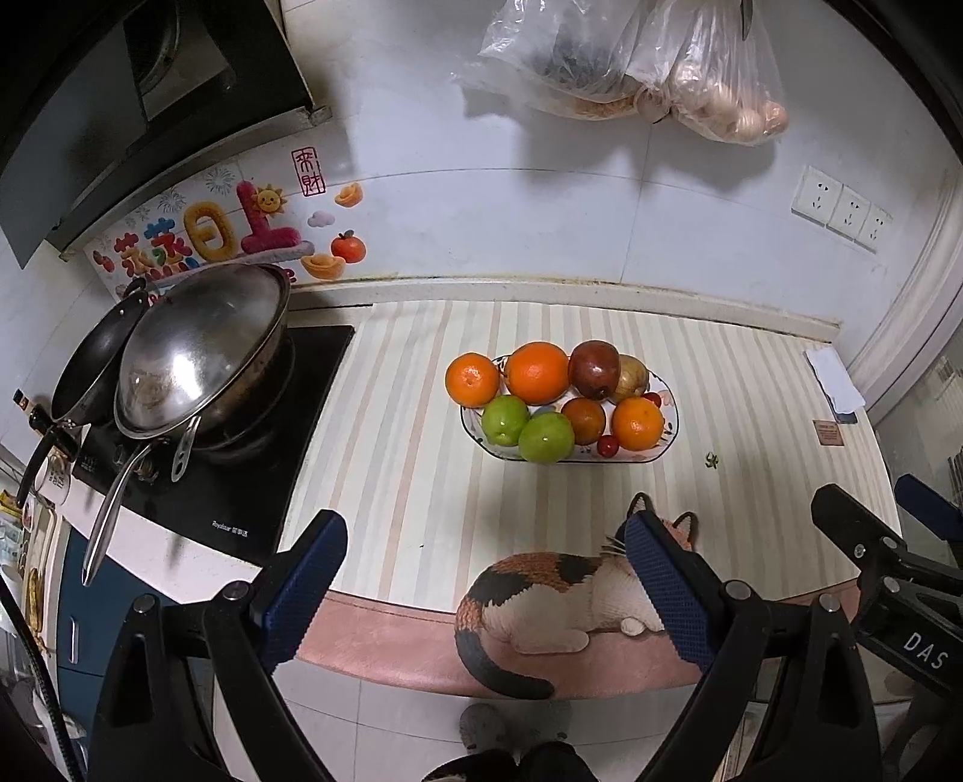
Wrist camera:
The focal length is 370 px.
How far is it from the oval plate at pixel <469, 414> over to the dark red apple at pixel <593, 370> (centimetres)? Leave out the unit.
15.9
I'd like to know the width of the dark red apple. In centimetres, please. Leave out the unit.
5.8
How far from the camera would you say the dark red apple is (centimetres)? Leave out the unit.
38.5
